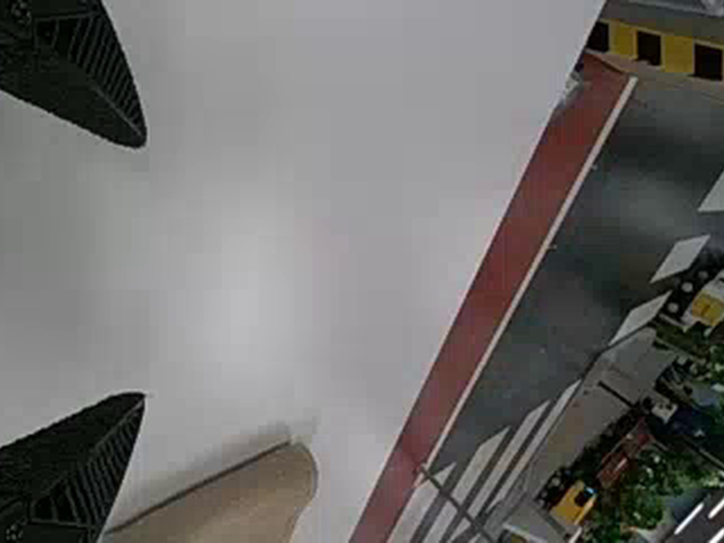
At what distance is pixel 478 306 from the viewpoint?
8.960 feet

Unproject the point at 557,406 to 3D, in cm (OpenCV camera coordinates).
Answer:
(226.2, 156.3, 577.9)

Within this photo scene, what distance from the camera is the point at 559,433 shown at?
22.100ft

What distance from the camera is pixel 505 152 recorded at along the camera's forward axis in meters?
0.43

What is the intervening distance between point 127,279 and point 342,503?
47.6 cm

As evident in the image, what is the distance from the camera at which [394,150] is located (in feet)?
1.08

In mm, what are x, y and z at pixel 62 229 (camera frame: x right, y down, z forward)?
(-133, -19, 209)

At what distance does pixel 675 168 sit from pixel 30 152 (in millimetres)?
4695

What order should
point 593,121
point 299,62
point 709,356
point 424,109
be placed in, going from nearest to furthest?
point 299,62, point 424,109, point 593,121, point 709,356

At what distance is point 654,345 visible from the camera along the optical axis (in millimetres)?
8078

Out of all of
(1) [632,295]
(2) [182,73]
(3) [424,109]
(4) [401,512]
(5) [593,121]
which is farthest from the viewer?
(1) [632,295]

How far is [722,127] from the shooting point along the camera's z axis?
432.4 cm

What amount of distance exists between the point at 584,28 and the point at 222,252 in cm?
35.2

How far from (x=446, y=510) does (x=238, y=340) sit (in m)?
5.09

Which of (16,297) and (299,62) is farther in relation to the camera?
(299,62)

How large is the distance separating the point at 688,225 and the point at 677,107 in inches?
111.54

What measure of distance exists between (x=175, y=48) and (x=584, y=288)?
426.4 cm

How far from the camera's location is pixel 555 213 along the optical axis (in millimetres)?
2763

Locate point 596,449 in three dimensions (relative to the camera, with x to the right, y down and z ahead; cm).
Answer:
(446.9, 340.4, 954.7)

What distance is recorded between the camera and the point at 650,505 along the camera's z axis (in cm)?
924.9

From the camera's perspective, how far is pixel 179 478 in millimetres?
361

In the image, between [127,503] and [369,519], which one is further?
[369,519]

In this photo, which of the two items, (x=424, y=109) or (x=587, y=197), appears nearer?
(x=424, y=109)
